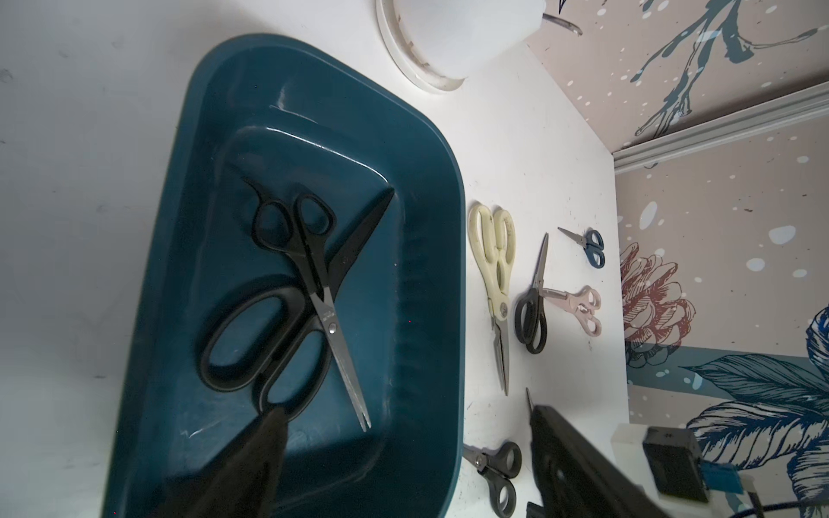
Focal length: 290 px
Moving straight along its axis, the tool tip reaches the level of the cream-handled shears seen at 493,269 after 221 millimeters.
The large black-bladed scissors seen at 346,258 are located 131 millimeters from the end effector's fingertips.
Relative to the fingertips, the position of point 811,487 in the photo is lower.
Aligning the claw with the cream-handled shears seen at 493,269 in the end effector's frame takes 94 millimeters to the right and 74 millimeters down.
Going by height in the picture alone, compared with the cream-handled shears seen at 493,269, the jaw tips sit lower.
